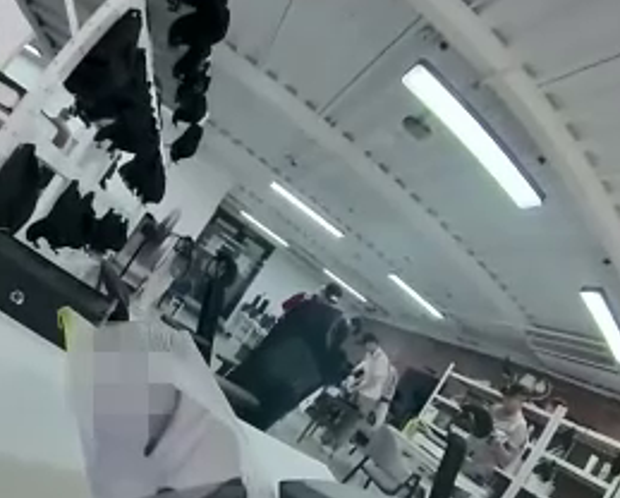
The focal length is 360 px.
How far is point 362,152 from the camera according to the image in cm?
361.0

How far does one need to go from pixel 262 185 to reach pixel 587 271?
374.0cm

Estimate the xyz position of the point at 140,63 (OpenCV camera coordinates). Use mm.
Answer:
(-440, -518, 877)

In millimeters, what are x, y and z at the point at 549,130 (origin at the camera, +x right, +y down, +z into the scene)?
(1373, -703, 1924)

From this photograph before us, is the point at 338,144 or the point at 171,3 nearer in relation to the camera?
the point at 171,3

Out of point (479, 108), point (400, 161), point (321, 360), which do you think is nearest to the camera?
point (321, 360)

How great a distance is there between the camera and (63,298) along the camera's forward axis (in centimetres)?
42.4

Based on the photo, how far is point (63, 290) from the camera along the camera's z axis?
436 mm

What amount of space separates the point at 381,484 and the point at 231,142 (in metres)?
4.144

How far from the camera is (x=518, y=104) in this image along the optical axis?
6.163 feet

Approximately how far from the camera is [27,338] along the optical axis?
37.2 cm

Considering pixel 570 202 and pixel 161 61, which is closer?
pixel 161 61

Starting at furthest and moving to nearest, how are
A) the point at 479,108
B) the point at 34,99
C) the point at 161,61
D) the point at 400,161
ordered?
1. the point at 400,161
2. the point at 479,108
3. the point at 161,61
4. the point at 34,99

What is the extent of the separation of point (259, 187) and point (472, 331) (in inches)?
136.79

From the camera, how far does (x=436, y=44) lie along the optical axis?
208.5 cm

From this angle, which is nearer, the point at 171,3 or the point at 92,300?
the point at 92,300

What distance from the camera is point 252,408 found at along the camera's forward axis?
0.980m

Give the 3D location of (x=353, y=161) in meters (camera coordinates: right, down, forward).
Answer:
(0.428, -0.861, 3.592)

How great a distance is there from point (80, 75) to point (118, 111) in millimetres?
235

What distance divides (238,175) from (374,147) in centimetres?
194.5

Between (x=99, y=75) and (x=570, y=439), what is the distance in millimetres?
4822

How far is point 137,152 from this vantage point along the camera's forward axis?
1402 millimetres

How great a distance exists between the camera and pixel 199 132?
7.509 feet
